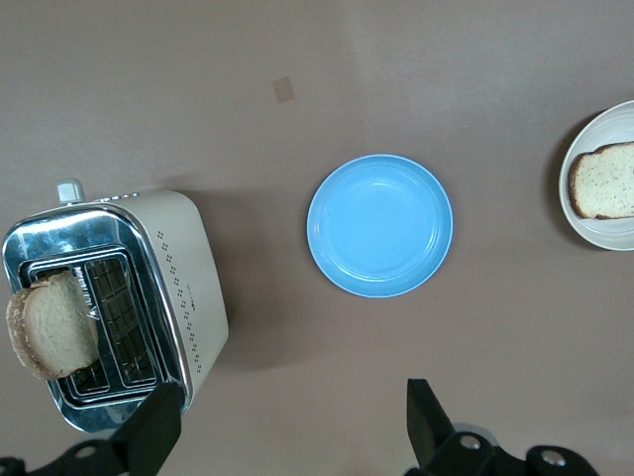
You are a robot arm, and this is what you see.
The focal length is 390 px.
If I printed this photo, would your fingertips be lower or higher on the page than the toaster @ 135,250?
Lower.
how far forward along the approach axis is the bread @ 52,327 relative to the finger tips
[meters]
0.202 metres.
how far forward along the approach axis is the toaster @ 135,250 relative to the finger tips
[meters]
0.214 metres.
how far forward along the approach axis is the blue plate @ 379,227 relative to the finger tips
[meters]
0.385 metres.
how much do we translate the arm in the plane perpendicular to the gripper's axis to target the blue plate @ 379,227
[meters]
Right 0.094 metres and up 0.049 metres.
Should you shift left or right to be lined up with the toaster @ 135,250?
Left.
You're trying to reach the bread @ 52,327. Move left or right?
Left.
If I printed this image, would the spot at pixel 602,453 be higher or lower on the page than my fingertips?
Lower.
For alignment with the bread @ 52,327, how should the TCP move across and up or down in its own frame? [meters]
Left 0.251 metres and down 0.039 metres.
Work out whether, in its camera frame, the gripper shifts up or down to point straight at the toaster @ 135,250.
Up.
